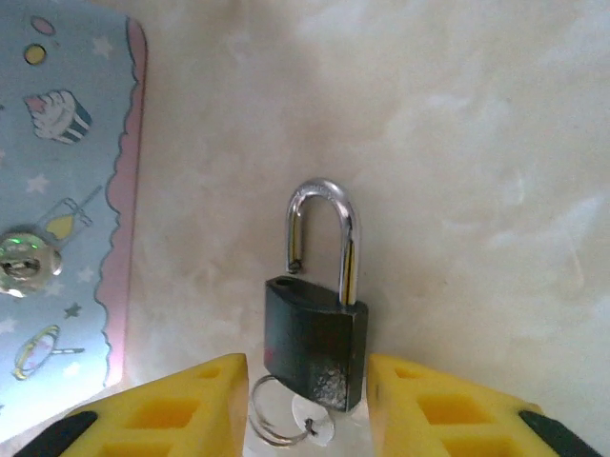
<question>Looking at this photo, what's the depth of the point at (x=68, y=426)? Roughly is fine.</question>
<answer>6 cm</answer>
<question>how far away is the padlock at (x=315, y=343) from the camera in this shot
Roughly is fine.</question>
<answer>10 cm</answer>
<question>For this photo, is the key at (x=312, y=426) or the point at (x=544, y=402) closer to the camera?</question>
<answer>the point at (x=544, y=402)</answer>
<question>How much distance separates the camera from the point at (x=580, y=257)? Roughly is fine.</question>
<answer>7 cm</answer>
<question>Tell me how far into the scene the point at (x=138, y=421) sits, measured from the camera. Roughly is fine.</question>
<answer>7 cm</answer>
